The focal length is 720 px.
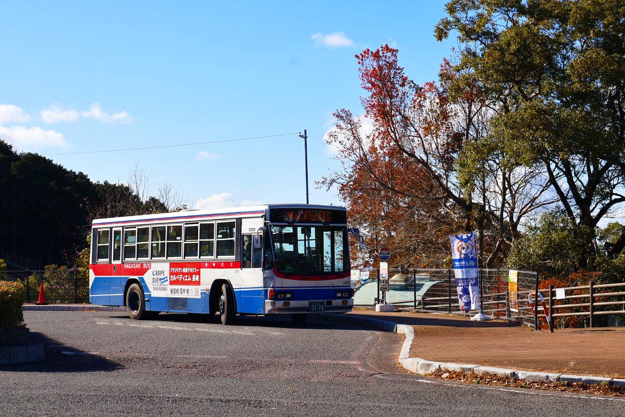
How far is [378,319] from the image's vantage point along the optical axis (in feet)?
64.9

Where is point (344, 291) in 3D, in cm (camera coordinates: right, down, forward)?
(83, 217, 1884)

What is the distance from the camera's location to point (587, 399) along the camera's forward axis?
8.26m

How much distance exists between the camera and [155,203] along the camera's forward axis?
156 feet

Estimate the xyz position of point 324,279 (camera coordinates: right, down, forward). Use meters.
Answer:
(0.31, 1.82, 18.53)

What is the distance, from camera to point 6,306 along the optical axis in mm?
11602

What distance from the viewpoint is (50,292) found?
1280 inches

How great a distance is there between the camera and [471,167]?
2481 centimetres

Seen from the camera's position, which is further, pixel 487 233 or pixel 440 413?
pixel 487 233

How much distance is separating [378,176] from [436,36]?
744 centimetres

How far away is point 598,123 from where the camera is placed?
23.0 metres

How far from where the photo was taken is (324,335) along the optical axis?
1619 centimetres

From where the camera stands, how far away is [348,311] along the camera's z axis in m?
19.3

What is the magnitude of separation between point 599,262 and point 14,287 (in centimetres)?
1970

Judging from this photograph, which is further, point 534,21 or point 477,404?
point 534,21

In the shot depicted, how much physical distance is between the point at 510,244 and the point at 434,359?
59.0 ft

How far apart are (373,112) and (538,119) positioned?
815 cm

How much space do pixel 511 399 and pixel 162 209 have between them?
40514mm

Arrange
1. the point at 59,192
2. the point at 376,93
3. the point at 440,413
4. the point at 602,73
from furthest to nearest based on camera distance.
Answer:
the point at 59,192
the point at 376,93
the point at 602,73
the point at 440,413

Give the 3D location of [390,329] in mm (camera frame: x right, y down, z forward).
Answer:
(1969, 3038, 18000)

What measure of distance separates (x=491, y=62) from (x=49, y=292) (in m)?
21.6

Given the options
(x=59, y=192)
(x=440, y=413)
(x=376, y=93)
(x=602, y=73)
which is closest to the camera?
(x=440, y=413)

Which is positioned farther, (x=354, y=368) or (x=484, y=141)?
(x=484, y=141)
